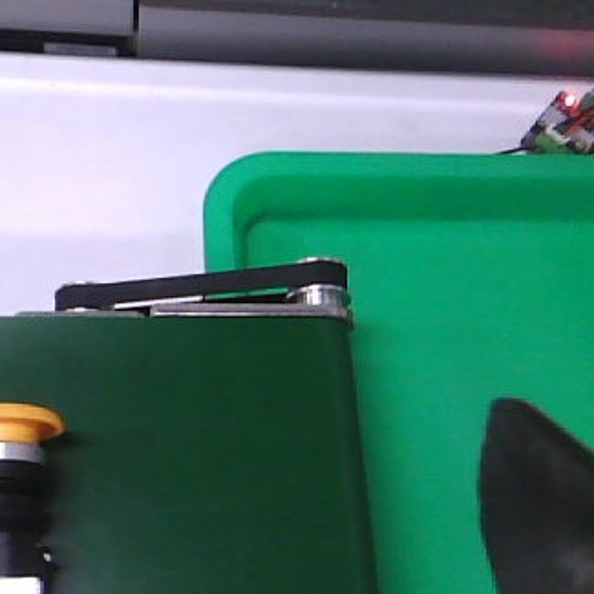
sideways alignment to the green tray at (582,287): 16.6 cm right
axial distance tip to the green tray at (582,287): 30.4 cm
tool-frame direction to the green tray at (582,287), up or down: down
